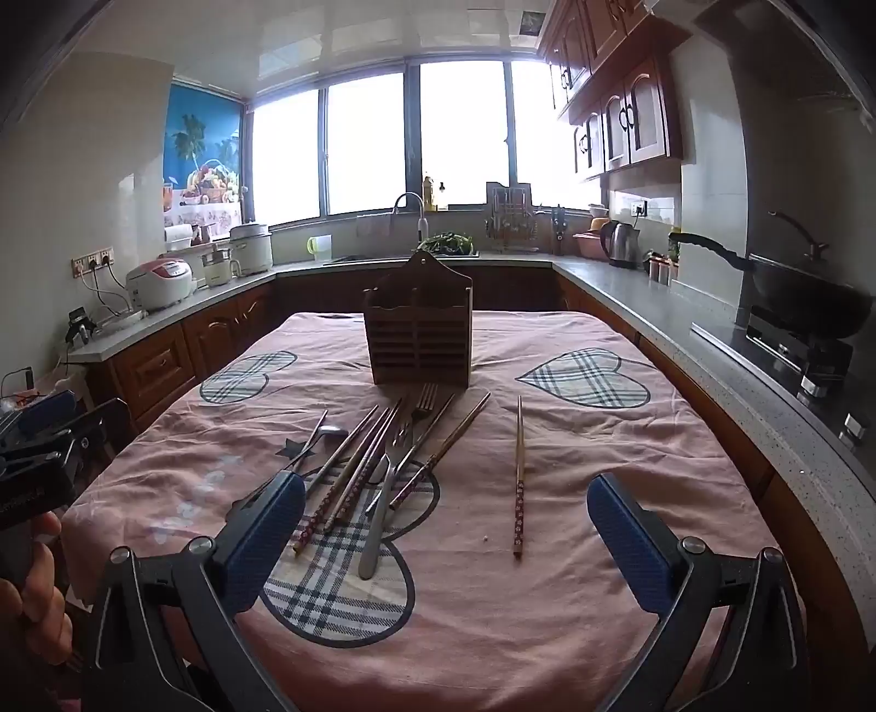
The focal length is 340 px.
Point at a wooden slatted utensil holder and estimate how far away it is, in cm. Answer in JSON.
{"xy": [418, 310], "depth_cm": 43.7}
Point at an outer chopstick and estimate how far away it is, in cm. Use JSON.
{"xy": [315, 480], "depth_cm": 30.0}
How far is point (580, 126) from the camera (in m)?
1.44
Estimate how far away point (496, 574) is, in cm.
20.9
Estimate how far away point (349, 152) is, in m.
1.94
